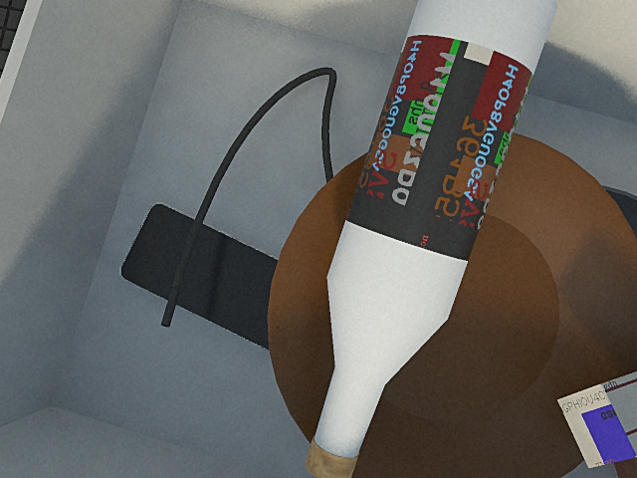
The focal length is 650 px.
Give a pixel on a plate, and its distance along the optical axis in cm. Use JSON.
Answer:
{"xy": [500, 336], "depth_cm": 44.9}

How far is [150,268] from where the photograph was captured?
561 millimetres

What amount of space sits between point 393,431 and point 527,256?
0.151m

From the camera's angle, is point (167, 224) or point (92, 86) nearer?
point (92, 86)

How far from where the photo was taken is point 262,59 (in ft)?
1.912

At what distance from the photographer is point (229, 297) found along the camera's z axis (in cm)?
55.8

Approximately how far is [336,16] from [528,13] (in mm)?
225

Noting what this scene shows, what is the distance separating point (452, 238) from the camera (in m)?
0.352

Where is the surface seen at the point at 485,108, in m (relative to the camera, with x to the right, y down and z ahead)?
(0.088, -0.069, 0.343)

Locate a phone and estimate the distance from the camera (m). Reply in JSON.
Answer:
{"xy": [212, 273], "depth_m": 0.560}

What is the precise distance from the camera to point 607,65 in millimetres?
480

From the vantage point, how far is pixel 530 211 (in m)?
0.439

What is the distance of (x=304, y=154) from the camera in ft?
1.887

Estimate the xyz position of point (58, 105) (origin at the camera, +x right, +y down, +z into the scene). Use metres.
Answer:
(-0.169, -0.087, 0.417)

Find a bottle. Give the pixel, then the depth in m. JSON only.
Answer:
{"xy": [421, 200], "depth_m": 0.346}

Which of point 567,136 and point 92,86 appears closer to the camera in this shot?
point 92,86

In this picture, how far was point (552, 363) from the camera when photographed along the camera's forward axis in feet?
1.482

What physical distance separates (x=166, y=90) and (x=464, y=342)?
342 millimetres

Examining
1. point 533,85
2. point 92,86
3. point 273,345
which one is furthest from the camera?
point 533,85

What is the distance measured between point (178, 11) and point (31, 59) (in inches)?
9.53
